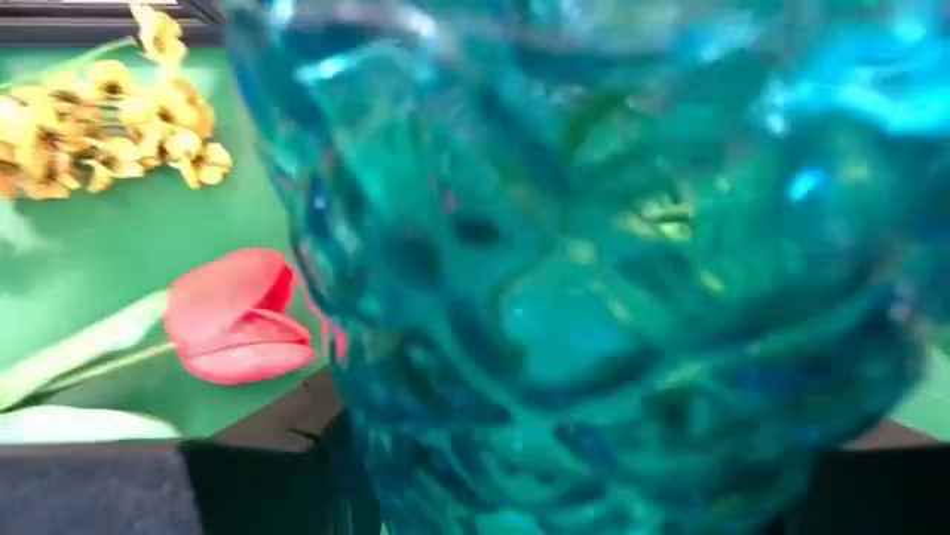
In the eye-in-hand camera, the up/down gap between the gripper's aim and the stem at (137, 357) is 37 millimetres down.
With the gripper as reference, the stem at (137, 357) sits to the left.
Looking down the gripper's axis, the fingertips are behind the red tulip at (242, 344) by 51 millimetres.
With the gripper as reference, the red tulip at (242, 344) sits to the left.
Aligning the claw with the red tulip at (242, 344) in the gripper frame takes 91 millimetres left and 29 millimetres down.
